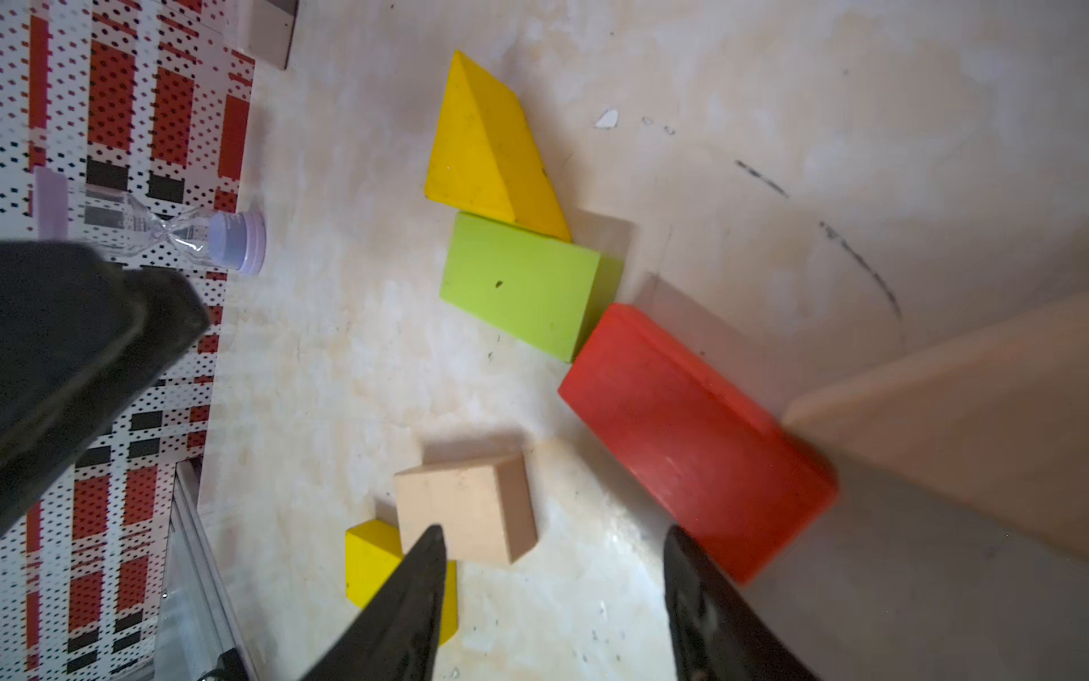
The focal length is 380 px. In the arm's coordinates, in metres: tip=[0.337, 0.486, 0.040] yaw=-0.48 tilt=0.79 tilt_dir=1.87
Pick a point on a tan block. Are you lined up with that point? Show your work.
Tan block: pixel (465, 507)
Spot straight below the gripper: (599, 518)
Gap right in the image ≈ -0.043 m
Gap up in the image ≈ -0.002 m
Image right, in the arm's axes = (cos(yaw), sin(yaw)) = (cos(-0.48), sin(-0.48)) = (0.887, -0.462)
Image up, in the arm's axes = (-sin(yaw), cos(yaw)) = (0.462, 0.887)
Move = gap right × image right + gap up × image up = -0.043 × (0.887, -0.462) + (-0.002) × (0.462, 0.887) = (-0.039, 0.018) m
Target = tip + move = (0.337, 0.486) + (-0.039, 0.018) = (0.298, 0.504) m
Distance to move = √((-0.039)² + 0.018²) = 0.043 m
Lined up (within 0.02 m)? 0.043 ≥ 0.02, so no
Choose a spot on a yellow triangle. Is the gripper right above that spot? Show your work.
Yellow triangle: pixel (489, 148)
Spot straight below the gripper: (599, 518)
Gap right in the image ≈ -0.015 m
Gap up in the image ≈ 0.098 m
Image right, in the arm's axes = (cos(yaw), sin(yaw)) = (cos(-0.48), sin(-0.48)) = (0.887, -0.462)
Image up, in the arm's axes = (-sin(yaw), cos(yaw)) = (0.462, 0.887)
Move = gap right × image right + gap up × image up = -0.015 × (0.887, -0.462) + 0.098 × (0.462, 0.887) = (0.032, 0.094) m
Target = tip + move = (0.337, 0.486) + (0.032, 0.094) = (0.369, 0.580) m
Distance to move = √(0.032² + 0.094²) = 0.099 m
Lined up (within 0.02 m)? 0.099 ≥ 0.02, so no
